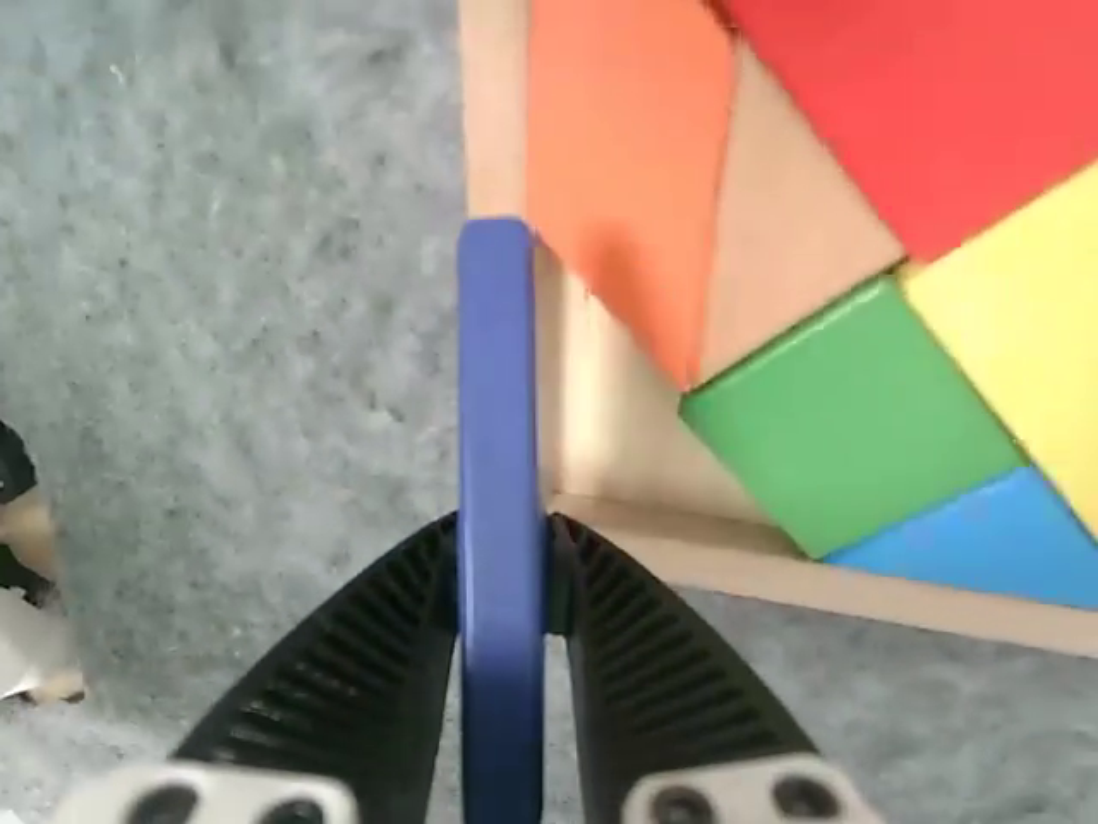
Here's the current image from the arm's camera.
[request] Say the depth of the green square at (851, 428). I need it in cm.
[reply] 12.1 cm.
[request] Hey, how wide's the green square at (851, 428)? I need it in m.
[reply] 0.036 m.
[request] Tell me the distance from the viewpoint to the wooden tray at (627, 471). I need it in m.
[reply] 0.144 m.
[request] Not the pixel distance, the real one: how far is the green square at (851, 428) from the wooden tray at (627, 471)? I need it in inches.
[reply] 1.6 in.
